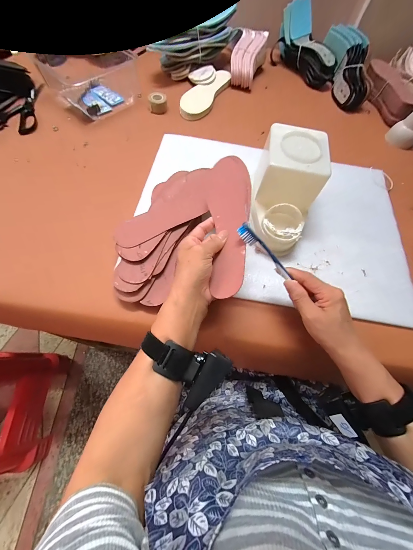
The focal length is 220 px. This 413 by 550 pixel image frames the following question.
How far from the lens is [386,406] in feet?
0.825

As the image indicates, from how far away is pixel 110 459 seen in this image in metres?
0.196

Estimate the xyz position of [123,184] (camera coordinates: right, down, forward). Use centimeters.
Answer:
(-17.5, -19.1, 46.1)

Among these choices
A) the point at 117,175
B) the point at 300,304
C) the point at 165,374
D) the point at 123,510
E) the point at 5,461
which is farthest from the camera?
the point at 5,461

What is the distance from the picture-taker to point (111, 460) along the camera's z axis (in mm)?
196

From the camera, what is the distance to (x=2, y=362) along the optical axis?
734 millimetres

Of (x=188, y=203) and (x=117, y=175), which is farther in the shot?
(x=117, y=175)

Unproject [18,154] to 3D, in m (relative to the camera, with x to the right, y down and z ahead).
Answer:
(-0.406, -0.261, 0.474)

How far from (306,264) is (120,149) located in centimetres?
47.0

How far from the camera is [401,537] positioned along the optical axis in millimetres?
153

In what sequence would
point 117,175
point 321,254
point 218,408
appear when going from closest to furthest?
point 218,408 < point 321,254 < point 117,175

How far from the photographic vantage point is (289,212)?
381 millimetres

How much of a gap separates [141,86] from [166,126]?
17.5 centimetres

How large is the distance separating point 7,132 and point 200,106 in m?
0.451

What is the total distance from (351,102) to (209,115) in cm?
38.3

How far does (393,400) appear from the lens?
24.9 cm

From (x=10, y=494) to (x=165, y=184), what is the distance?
1264 mm

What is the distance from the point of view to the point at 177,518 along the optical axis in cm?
15.4

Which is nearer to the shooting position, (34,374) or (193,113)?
(193,113)

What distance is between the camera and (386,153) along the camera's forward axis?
585mm

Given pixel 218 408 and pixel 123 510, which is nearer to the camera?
pixel 123 510

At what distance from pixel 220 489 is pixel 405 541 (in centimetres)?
12.9

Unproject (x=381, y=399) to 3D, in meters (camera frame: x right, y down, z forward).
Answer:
(0.202, 0.144, 0.254)
